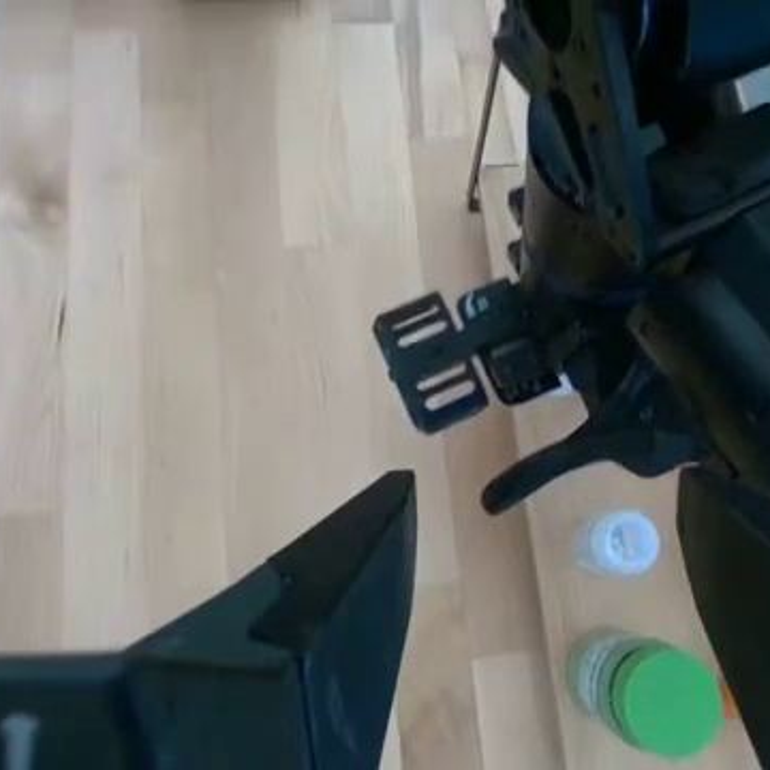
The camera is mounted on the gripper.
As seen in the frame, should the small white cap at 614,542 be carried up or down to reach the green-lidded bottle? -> down
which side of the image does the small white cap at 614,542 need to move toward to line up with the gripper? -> left
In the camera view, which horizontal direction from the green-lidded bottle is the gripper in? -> left
